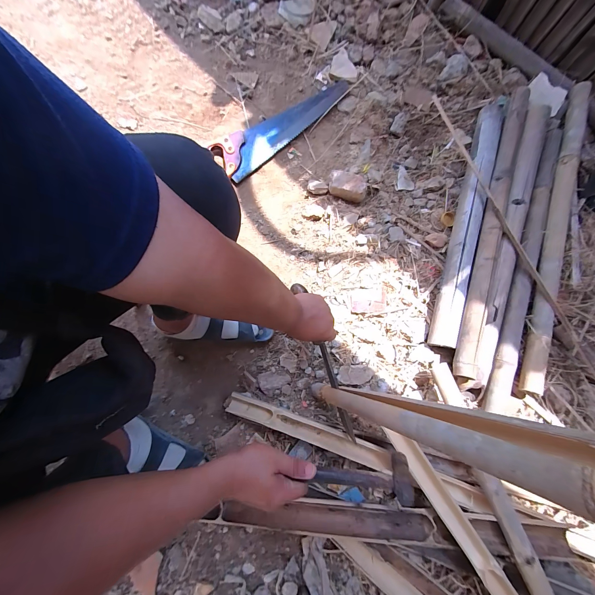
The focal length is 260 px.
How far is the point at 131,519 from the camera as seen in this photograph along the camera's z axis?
0.860ft

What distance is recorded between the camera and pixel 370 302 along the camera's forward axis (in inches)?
25.24

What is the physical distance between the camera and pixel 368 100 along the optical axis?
805 mm

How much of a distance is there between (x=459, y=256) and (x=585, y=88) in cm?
68.2

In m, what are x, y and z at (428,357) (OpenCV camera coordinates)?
(0.307, 0.141, 0.610)

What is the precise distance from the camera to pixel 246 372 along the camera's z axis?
0.63m

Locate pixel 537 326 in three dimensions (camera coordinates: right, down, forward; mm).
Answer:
(559, 67, 607)

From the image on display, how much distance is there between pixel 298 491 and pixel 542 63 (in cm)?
135.8

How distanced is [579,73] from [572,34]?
108mm

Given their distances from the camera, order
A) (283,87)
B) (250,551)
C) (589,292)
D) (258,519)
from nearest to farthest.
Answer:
1. (258,519)
2. (250,551)
3. (589,292)
4. (283,87)

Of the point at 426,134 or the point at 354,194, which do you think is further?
the point at 426,134

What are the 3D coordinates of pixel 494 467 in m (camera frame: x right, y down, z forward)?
(0.150, 0.129, 0.198)

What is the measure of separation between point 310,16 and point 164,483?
1.30m

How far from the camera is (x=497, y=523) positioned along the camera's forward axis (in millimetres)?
498

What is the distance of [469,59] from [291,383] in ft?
3.82

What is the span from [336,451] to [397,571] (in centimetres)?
25.0

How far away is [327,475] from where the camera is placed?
36.5 cm

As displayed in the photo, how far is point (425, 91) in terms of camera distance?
83.3 cm

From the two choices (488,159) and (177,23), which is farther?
(177,23)

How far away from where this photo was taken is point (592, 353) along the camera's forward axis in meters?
0.65

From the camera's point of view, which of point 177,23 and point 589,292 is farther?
point 177,23

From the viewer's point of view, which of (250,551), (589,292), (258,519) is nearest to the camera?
(258,519)

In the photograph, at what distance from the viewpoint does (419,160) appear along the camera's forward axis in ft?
2.59
